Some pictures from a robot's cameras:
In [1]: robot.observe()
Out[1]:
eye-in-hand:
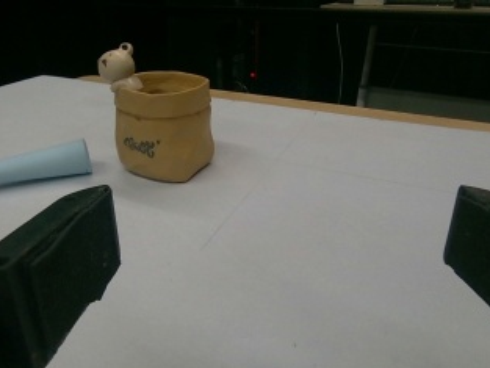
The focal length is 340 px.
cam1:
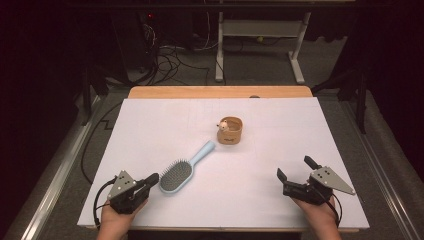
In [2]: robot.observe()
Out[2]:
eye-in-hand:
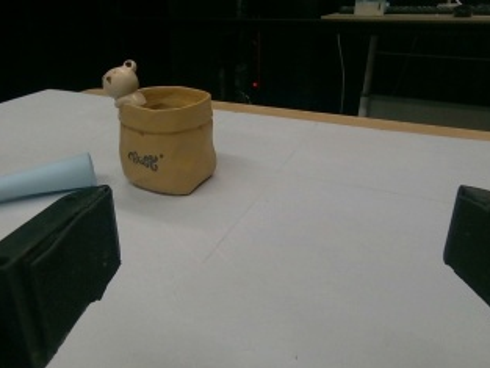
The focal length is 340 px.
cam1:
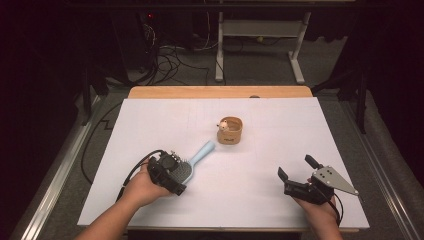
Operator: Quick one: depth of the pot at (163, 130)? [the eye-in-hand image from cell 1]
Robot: About 10.3 in.
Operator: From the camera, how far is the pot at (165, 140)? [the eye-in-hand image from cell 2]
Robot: Roughly 10.4 in from the viewpoint.
